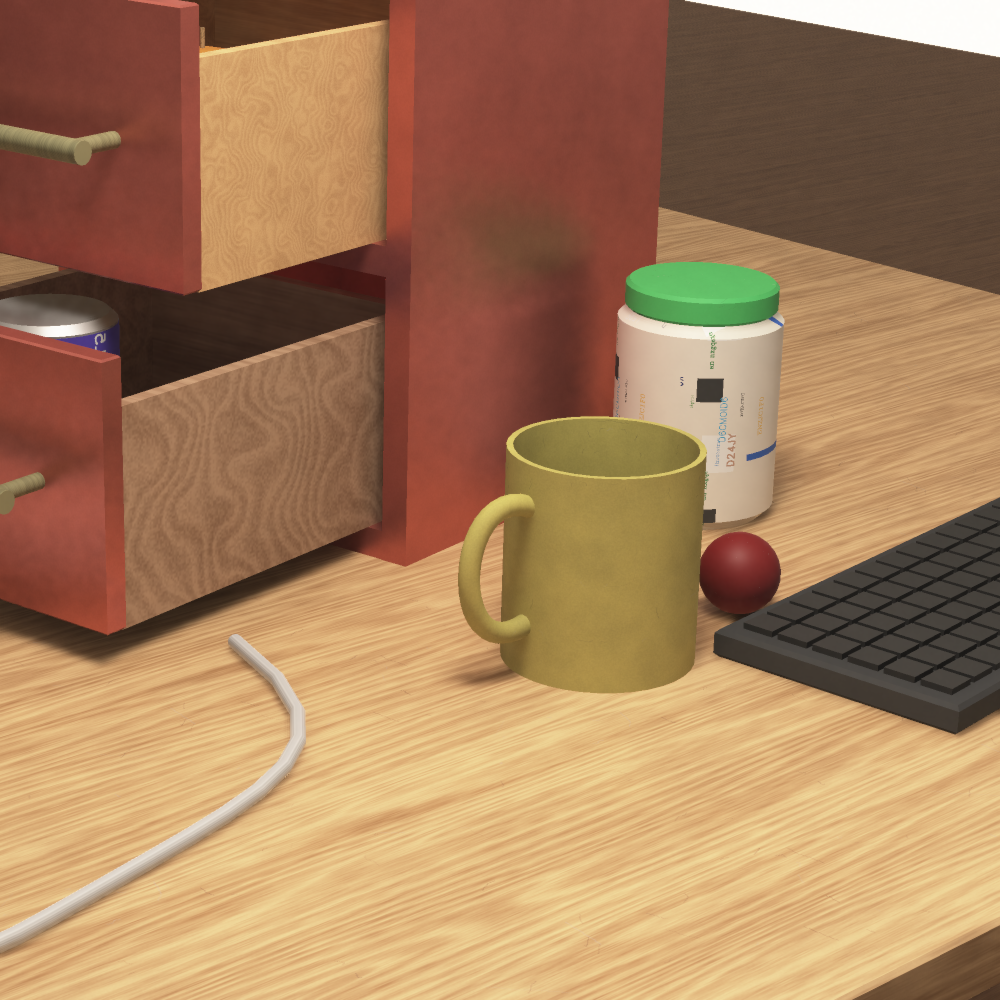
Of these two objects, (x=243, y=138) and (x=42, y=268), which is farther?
(x=42, y=268)

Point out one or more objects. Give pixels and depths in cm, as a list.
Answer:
- ball [739, 572]: 123.2 cm

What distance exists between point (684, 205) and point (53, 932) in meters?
3.96

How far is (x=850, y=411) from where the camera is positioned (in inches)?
61.95

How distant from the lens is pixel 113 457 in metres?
1.14

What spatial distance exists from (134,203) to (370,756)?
27.3cm

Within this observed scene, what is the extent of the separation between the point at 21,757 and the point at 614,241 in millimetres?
479

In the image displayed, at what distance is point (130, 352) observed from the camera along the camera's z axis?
1.41 meters

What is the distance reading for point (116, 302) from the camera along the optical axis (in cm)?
138.9

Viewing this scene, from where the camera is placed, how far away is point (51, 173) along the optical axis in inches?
46.67

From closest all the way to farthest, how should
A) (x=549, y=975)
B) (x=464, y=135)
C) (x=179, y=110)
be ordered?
1. (x=549, y=975)
2. (x=179, y=110)
3. (x=464, y=135)

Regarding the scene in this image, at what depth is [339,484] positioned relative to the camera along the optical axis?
128.5 centimetres

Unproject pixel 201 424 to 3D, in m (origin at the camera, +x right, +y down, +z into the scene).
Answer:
(-0.137, -0.035, 1.188)

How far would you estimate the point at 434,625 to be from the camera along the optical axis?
1.23 metres

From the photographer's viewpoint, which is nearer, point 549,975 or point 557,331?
point 549,975

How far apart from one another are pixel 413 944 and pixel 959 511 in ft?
1.85

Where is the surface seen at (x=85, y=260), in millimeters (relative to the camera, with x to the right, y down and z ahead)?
(-190, -110, 1187)

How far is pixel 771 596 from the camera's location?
124.4 cm
